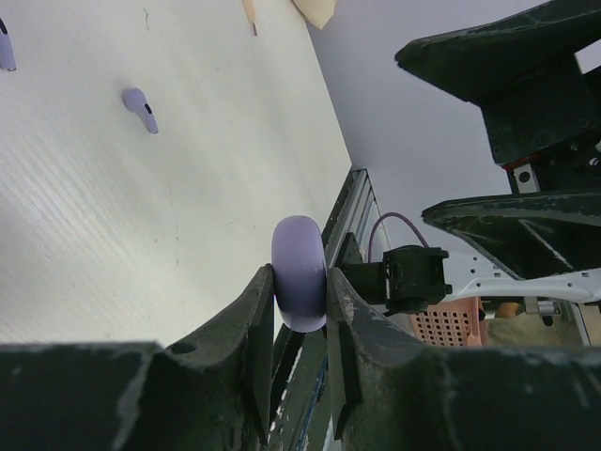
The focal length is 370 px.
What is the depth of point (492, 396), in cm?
3.2
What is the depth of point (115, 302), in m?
0.224
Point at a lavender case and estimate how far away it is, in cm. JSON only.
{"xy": [300, 283], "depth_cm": 13.4}
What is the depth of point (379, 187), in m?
0.792
